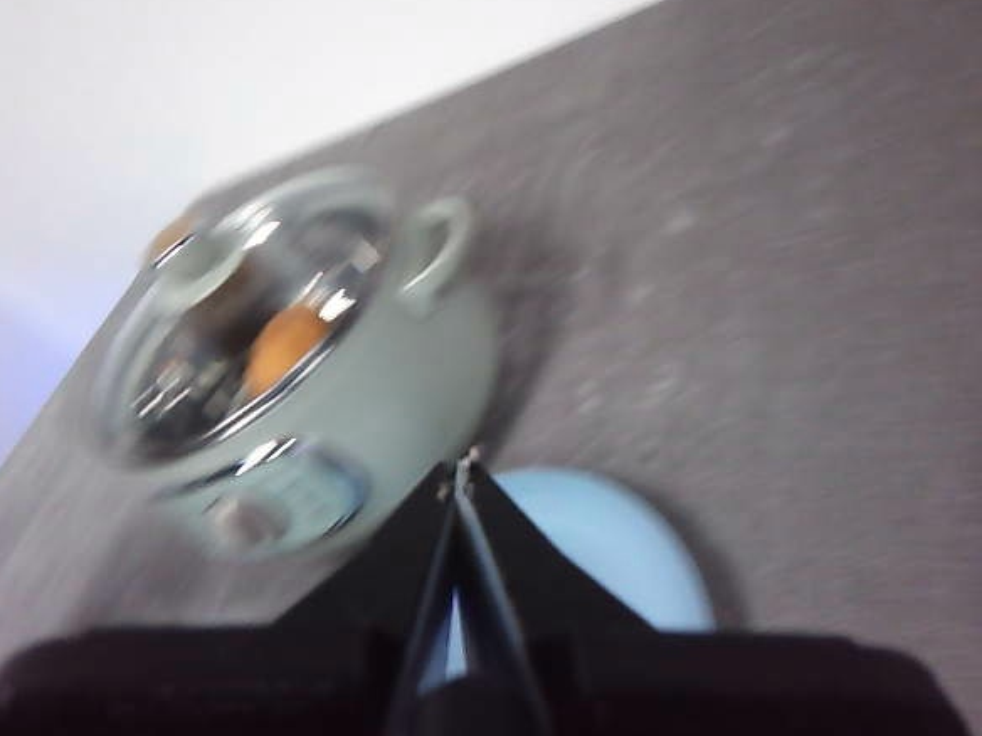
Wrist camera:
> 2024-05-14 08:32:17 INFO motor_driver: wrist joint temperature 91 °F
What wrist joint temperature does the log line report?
The log line reports a wrist joint temperature of 91 °F.
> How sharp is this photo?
Blurry, with visible motion blur
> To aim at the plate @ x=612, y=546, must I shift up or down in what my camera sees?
Down.
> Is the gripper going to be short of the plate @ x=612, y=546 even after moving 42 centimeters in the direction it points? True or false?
False.
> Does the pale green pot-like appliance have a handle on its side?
Yes, a loop-shaped handle sticks out from its side.
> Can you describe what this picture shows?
A dark gripper points toward a pale green pot-like appliance with a clear lid and a round light blue object, both on a grey surface.
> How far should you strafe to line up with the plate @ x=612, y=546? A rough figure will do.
8 centimeters to the right.
